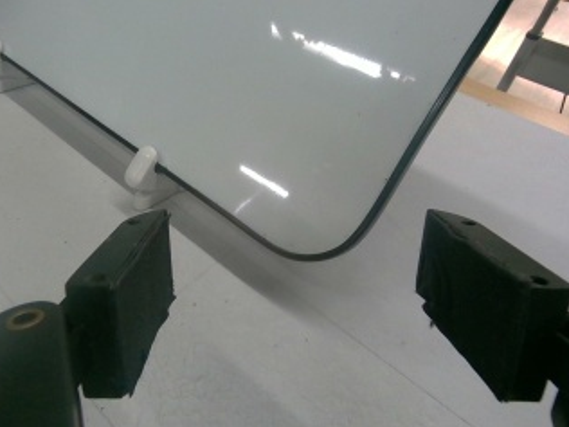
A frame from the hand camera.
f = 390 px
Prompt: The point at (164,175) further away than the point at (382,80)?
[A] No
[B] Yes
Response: B

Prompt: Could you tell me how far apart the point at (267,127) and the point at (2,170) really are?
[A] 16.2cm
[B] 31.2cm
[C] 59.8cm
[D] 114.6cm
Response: A

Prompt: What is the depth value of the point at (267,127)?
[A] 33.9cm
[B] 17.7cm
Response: B

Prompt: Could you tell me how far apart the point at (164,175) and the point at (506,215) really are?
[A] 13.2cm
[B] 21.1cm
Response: B

